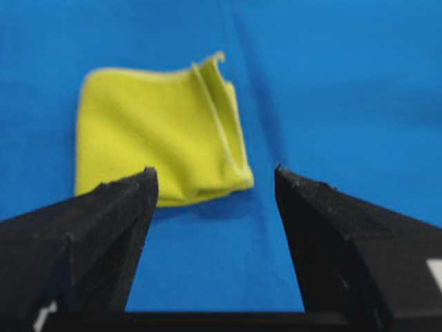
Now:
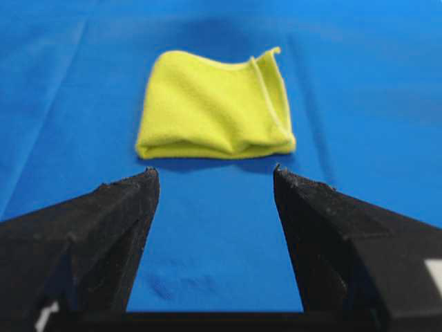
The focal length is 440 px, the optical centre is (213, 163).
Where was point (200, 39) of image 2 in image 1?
[134, 36]
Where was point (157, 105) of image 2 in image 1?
[92, 151]
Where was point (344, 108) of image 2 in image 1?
[305, 112]
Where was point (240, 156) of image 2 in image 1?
[194, 201]
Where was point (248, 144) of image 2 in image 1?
[201, 190]
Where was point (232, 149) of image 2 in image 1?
[183, 196]
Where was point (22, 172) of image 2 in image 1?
out of view
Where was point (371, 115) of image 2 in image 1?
[335, 119]
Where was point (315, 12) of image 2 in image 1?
out of view
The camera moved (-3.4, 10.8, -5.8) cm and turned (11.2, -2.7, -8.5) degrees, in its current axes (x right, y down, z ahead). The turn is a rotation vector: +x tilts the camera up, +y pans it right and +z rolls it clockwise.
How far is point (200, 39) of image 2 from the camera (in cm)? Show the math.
Same point in image 1: (134, 36)
Lens distortion: small
Corrected for the turn = (134, 36) rotated by (-11.2, 2.7, 8.5) degrees = (170, 117)
Shift in y = 117 - 39 = 78 px
Pixels from centre = 117 - 163 = -46 px
Depth = (focal length * move down - pixels from centre * move ahead) / shift = (440 * 10.8 - (-46) * (-5.8)) / 78 = (4752 - 266.8) / 78 = 4485.2 / 78 = 57.5 cm
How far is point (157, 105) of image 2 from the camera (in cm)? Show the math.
Same point in image 1: (92, 151)
Lens distortion: small
Corrected for the turn = (92, 151) rotated by (-11.2, 2.7, 8.5) degrees = (110, 221)
Shift in y = 221 - 105 = 116 px
Pixels from centre = 221 - 163 = 58 px
Depth = (focal length * move down - pixels from centre * move ahead) / shift = (440 * 10.8 - 58 * (-5.8)) / 116 = (4752 - (-336.4)) / 116 = 5088.4 / 116 = 43.9 cm
